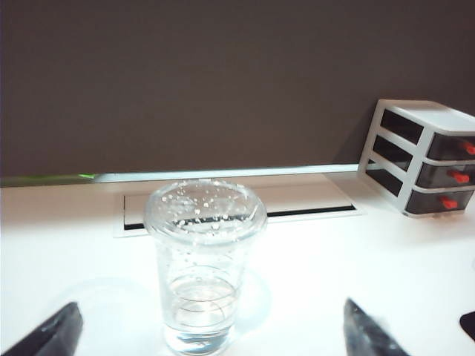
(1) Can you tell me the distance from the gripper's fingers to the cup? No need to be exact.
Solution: It's 148 millimeters.
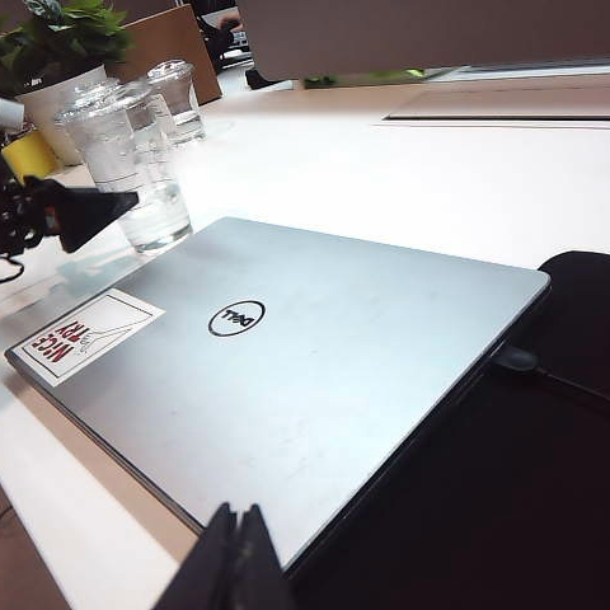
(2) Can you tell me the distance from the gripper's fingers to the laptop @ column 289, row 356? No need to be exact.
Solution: It's 247 millimeters.
